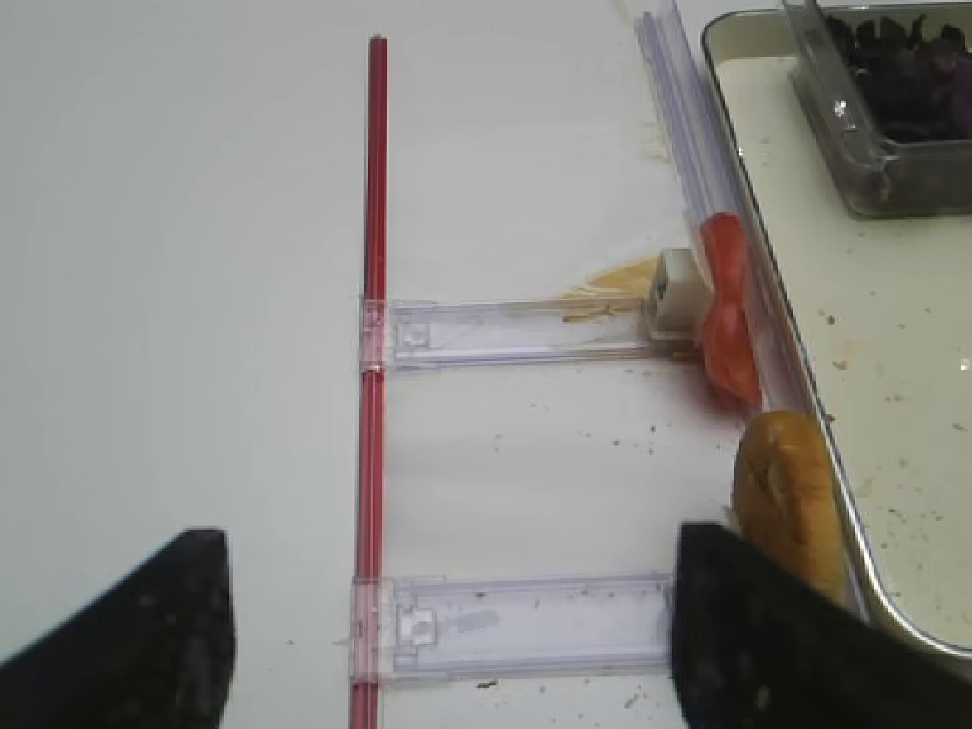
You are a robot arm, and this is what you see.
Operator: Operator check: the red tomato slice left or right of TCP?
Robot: Right
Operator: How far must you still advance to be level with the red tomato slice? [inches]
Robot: 9.2 inches
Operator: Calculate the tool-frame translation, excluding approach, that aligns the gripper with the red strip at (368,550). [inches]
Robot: Left: 1.2 inches and down: 4.7 inches
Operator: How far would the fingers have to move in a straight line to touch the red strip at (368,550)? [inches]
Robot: 9.3 inches
